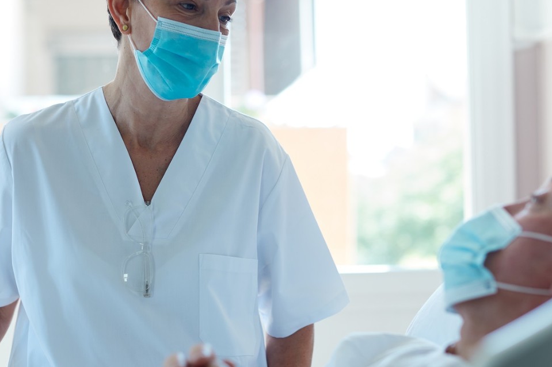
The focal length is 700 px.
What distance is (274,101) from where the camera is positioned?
261 cm

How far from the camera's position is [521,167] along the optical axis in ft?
8.38

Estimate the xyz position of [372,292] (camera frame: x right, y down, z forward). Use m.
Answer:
(0.34, 0.38, 2.48)

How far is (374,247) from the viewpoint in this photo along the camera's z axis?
105 inches

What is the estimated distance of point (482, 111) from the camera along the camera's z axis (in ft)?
8.36

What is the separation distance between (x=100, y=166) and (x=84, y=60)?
1.27m

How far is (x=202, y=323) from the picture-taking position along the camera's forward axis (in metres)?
1.37

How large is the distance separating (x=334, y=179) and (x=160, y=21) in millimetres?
1306

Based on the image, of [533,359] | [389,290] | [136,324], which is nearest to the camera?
[533,359]

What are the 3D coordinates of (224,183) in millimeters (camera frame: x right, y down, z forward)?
(-105, 0, 1446)

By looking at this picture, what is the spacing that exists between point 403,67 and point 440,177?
1.56 feet

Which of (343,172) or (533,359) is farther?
(343,172)

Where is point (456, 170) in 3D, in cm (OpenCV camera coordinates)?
(71, -5, 272)

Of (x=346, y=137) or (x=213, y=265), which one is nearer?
(x=213, y=265)

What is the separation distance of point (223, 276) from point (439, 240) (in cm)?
151

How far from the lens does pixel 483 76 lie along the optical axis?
2548 mm

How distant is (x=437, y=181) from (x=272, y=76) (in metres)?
0.78

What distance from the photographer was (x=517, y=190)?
2.54 m

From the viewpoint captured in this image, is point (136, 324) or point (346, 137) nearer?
point (136, 324)

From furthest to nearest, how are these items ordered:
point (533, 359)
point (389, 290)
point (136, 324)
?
point (389, 290) > point (136, 324) > point (533, 359)

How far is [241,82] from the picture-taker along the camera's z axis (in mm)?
2611

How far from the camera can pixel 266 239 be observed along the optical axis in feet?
4.81

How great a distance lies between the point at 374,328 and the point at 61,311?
1346 millimetres
